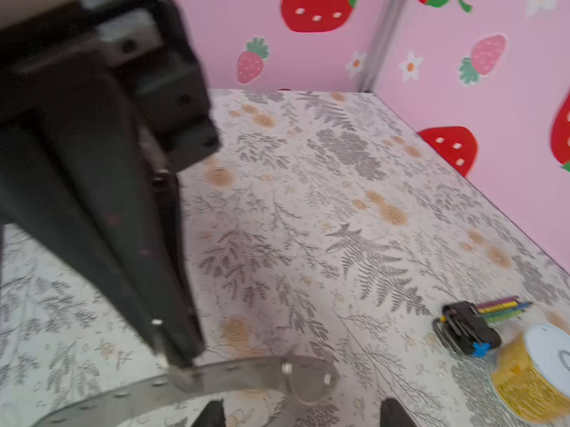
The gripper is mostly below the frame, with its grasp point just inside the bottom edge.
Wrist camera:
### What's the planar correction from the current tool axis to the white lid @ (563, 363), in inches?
right: 10.0; down: 6.3

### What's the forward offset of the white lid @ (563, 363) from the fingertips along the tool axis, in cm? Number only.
16.4

